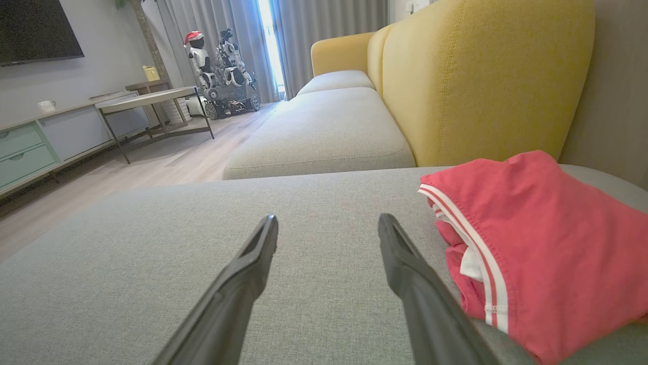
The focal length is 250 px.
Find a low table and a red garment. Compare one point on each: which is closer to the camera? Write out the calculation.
Low table: at (151, 99), depth ~ 189.3 cm
Red garment: at (536, 243), depth ~ 19.7 cm
Comparison: 19.7 < 189.3
Closer to the camera: red garment
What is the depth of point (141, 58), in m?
2.81
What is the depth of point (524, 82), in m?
0.48
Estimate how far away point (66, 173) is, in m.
2.02
